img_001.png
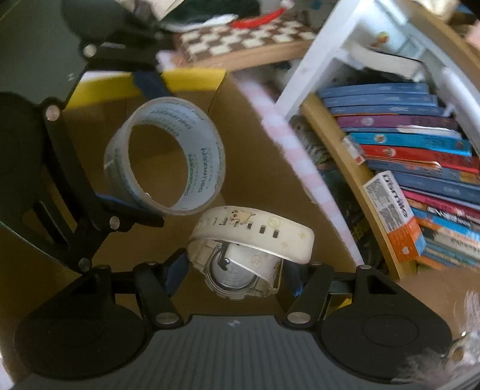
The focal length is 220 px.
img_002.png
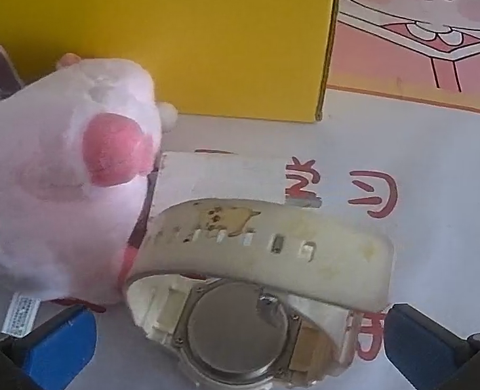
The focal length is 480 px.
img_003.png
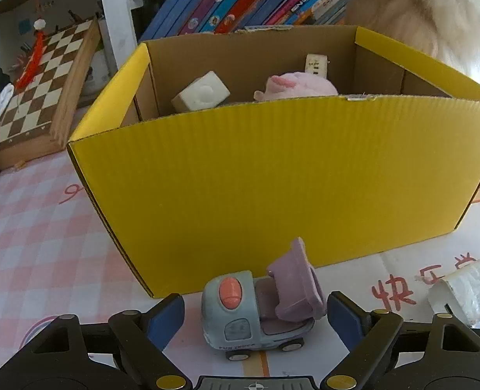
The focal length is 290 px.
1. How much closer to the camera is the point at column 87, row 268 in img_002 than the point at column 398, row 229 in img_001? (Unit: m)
0.107
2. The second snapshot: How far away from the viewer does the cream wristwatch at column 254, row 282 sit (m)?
0.105
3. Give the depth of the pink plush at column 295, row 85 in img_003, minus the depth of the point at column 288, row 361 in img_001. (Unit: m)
0.146
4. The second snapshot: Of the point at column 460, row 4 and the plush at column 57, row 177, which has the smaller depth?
plush at column 57, row 177
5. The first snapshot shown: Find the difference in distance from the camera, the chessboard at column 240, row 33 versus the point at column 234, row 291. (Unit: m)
0.210
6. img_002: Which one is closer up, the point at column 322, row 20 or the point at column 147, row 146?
point at column 147, row 146
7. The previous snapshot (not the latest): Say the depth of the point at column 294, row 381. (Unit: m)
0.154
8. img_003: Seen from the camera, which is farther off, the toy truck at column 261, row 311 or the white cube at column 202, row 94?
white cube
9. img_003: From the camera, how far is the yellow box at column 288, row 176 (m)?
0.123
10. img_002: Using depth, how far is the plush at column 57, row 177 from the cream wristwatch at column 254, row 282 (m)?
0.068
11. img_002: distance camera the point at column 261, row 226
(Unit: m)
0.111
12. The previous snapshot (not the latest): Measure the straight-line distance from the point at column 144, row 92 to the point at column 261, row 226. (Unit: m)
0.096
